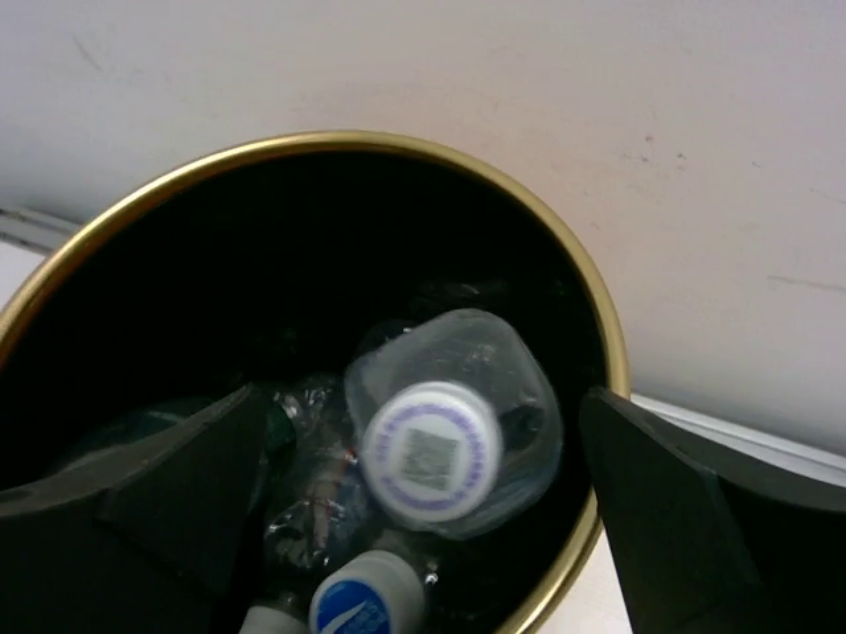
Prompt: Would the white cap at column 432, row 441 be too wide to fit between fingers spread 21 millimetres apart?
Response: Yes.

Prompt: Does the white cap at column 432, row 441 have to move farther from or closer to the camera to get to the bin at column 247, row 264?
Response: Farther.

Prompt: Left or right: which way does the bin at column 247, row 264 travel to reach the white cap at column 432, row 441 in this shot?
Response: Right.

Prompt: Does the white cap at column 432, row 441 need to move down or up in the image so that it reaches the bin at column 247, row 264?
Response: Up.

